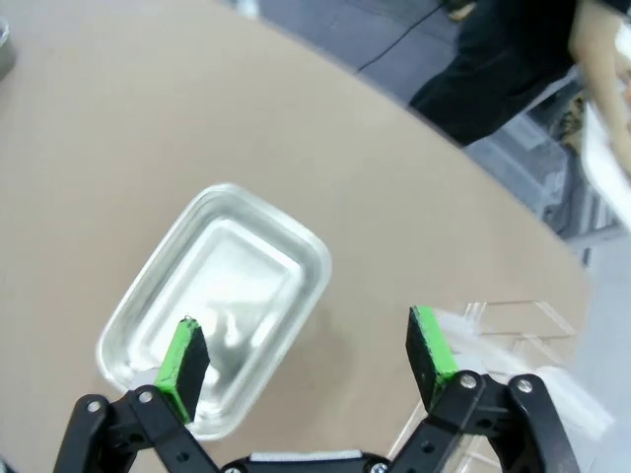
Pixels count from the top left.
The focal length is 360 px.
estimated depth of the surface at (x=192, y=166): 34.5 centimeters.
estimated depth of the surface at (x=147, y=72): 36.5 centimeters.
estimated depth of the surface at (x=443, y=89): 70.0 centimeters.
estimated depth of the surface at (x=389, y=132): 40.4 centimeters.
estimated depth of the surface at (x=574, y=168): 169.8 centimeters.
